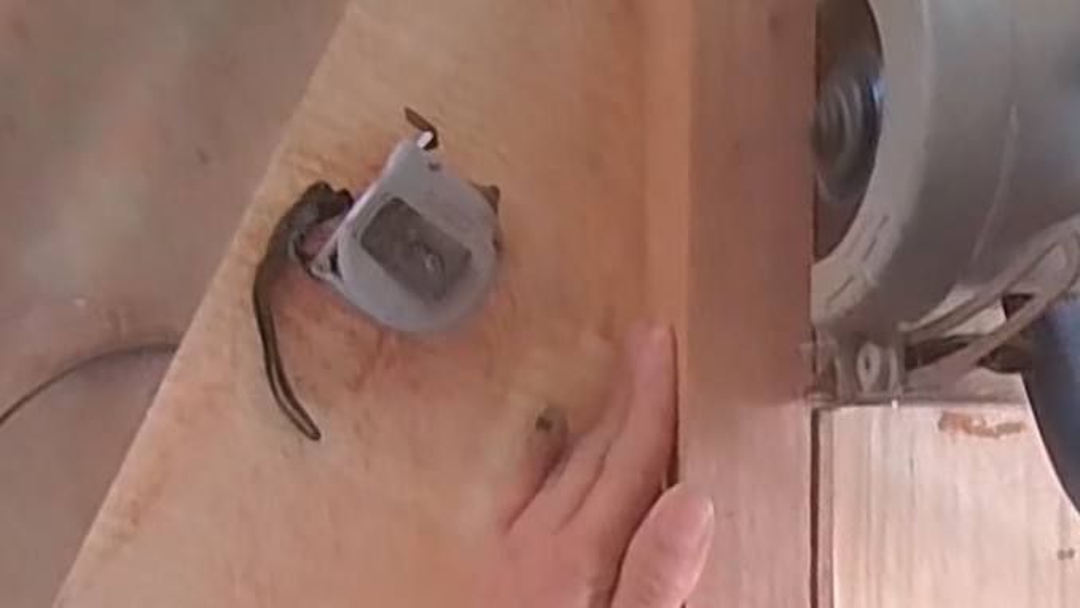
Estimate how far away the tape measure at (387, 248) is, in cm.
38.1
